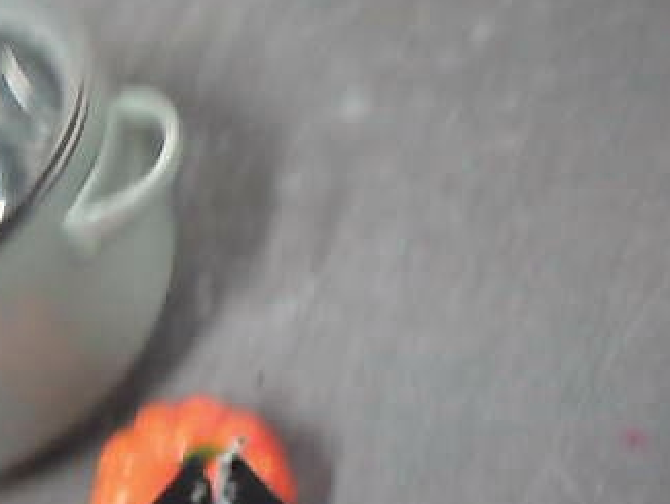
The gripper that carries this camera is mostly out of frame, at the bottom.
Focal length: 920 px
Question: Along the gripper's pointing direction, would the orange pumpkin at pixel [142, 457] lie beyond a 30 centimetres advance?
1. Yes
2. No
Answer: 2. No

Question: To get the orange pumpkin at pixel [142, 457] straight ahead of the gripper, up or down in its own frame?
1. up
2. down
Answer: 2. down

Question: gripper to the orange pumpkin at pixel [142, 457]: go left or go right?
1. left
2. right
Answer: 1. left

